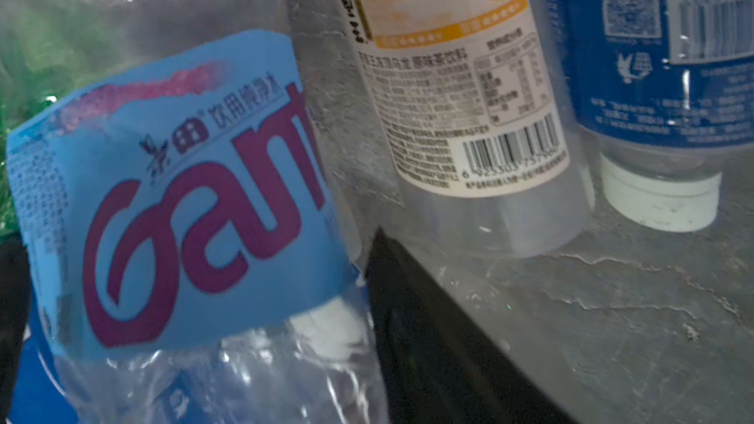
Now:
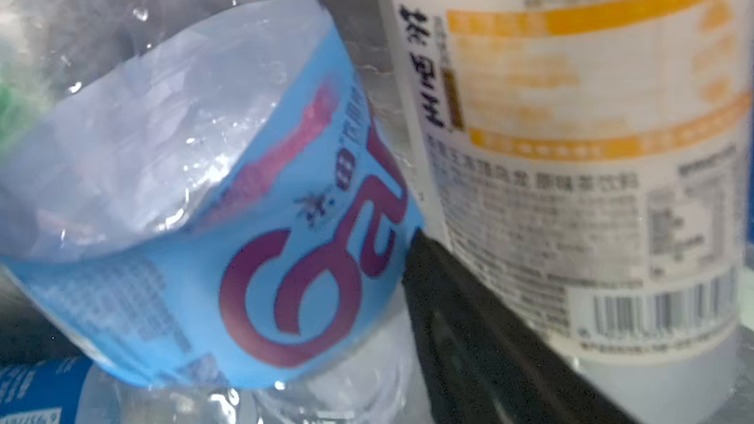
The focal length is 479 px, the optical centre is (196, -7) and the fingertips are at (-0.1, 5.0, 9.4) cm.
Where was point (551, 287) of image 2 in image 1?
[439, 142]
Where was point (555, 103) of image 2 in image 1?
[410, 8]
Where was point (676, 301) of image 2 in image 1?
[512, 141]
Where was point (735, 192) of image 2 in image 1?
[531, 62]
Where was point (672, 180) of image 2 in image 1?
[486, 52]
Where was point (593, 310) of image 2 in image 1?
[465, 154]
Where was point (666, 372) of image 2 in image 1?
[523, 200]
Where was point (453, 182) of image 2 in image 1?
[376, 82]
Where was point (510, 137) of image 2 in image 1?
[394, 36]
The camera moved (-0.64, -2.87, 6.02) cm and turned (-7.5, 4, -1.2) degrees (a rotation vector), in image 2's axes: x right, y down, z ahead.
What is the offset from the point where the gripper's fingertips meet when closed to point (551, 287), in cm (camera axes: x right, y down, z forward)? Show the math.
Match in image 1: (439, 142)
Lens distortion: small
Corrected for the turn = (439, 142) rotated by (7.5, -4, 1.2) degrees = (389, 76)
Parallax in y = 76 - 287 = -211 px
Pixels from centre = 76 - (-7) = 83 px
Depth = (focal length * move down - pixels from centre * move ahead) / parallax = (479 * (-2.87) - 83 * 6.02) / (-211) = (-1374.73 - 499.66) / (-211) = -1874.39 / (-211) = 8.9 cm
Right of the camera ≈ 6.5 cm
Down from the camera ≈ 5.1 cm
From the fingertips = (right, down, depth) - fingertips = (6.5, 5.1, 8.9) - (-0.1, 5.0, 9.4) = (6.6, 0.1, -0.5) cm
Between the fingers? no
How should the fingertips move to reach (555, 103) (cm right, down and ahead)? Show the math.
Match in image 1: (410, 8)
Lens distortion: small
Corrected for the turn = (410, 8) rotated by (7.5, -4, 1.2) degrees = (372, -50)
Parallax in x = 372 - 555 = -183 px
Pixels from centre = 372 - 196 = 176 px
Depth = (focal length * move right - pixels from centre * move ahead) / parallax = (479 * (-0.64) - 176 * 6.02) / (-183) = (-306.56 - 1059.52) / (-183) = -1366.08 / (-183) = 7.5 cm
Right of the camera = (x - centre x) * depth / focal length = (555 - 196) * 7.5 / 479 = 5.6 cm
Down from the camera = (y - centre y) * depth / focal length = (103 - (-7)) * 7.5 / 479 = 1.7 cm
From the fingertips = (right, down, depth) - fingertips = (5.6, 1.7, 7.5) - (-0.1, 5.0, 9.4) = (5.7, -3.3, -1.9) cm
Between the fingers? no
